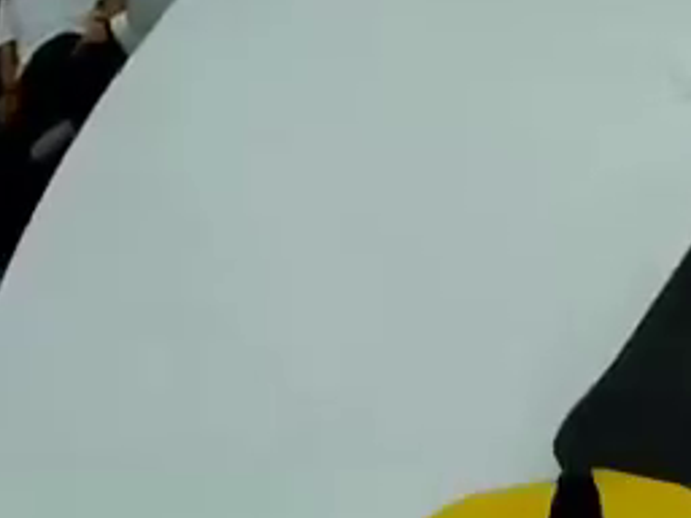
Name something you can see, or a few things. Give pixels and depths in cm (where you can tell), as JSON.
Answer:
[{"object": "white table", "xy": [363, 174], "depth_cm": 27.2}, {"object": "seated person", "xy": [66, 22]}]

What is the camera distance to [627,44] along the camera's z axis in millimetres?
270

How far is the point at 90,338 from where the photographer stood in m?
0.273

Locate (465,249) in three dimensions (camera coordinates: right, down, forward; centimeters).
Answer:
(4.5, -0.4, 21.3)

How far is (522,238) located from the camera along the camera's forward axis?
205mm

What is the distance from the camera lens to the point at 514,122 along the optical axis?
0.255 meters

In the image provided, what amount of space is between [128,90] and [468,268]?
0.443m

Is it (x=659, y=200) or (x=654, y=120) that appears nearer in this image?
(x=659, y=200)

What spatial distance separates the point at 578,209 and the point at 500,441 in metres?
0.097

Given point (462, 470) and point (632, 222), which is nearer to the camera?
point (462, 470)

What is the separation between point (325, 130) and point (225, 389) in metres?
0.158

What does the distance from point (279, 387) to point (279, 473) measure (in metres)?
0.034

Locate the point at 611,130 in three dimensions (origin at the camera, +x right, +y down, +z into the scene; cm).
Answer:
(11.4, -5.7, 22.7)

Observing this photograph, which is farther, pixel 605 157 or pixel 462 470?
pixel 605 157

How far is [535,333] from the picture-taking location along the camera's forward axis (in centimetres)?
17.6

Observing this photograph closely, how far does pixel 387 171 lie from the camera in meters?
0.265

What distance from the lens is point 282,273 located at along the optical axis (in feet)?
0.804

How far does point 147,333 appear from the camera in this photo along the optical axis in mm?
257
